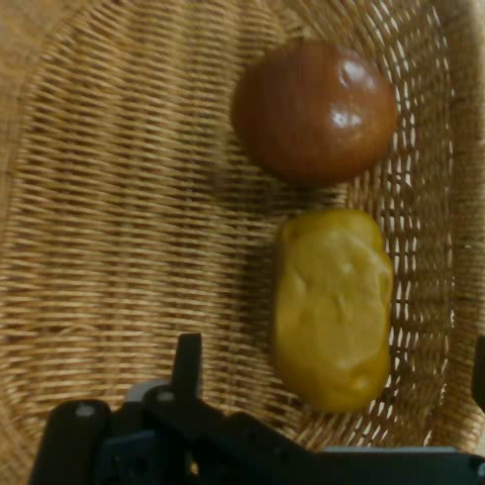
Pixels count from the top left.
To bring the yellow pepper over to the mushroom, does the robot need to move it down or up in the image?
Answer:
up
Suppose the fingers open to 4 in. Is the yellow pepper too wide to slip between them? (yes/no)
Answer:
no
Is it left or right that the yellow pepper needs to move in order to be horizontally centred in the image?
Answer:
left
